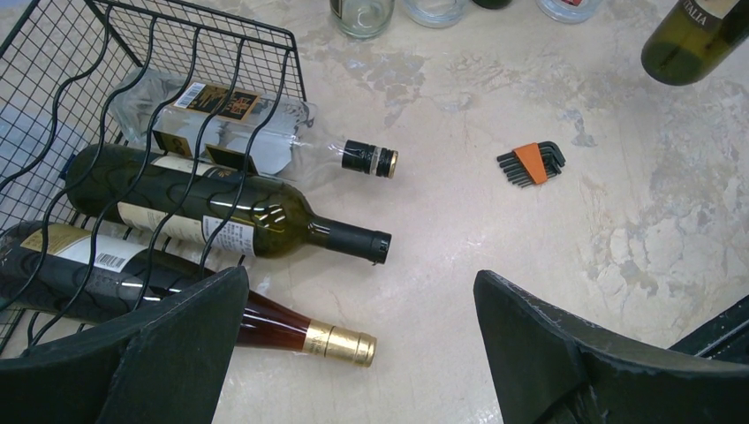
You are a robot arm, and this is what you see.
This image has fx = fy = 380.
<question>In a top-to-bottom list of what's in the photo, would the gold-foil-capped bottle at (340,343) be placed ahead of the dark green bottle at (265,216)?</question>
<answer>no</answer>
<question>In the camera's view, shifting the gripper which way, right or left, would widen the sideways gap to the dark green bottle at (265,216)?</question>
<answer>right</answer>
